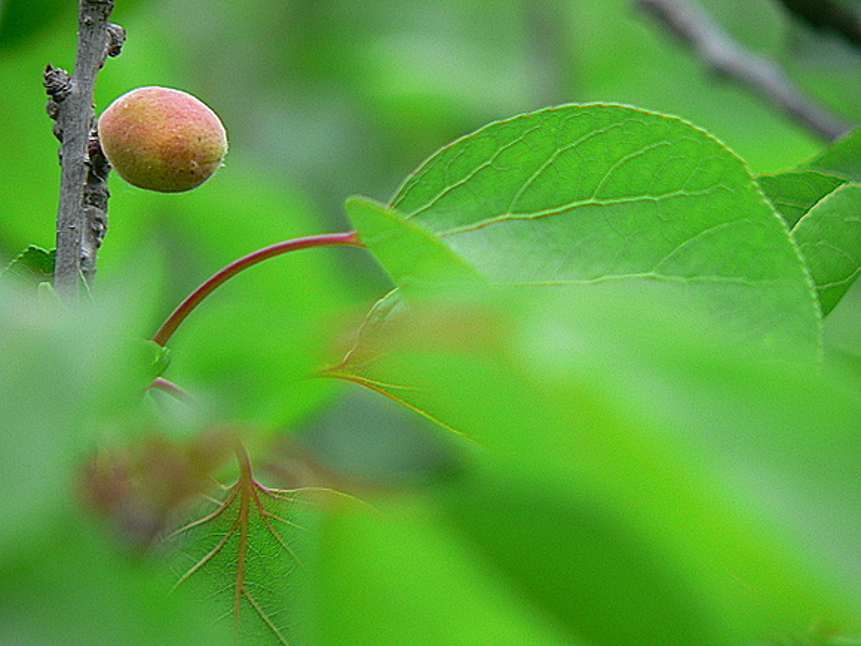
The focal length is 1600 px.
How far do you reckon the unripe apricot at x=162, y=138 is from the large green leaf at x=618, y=216? 9.6 centimetres
Can I get the width of the unripe apricot? 2.0 centimetres
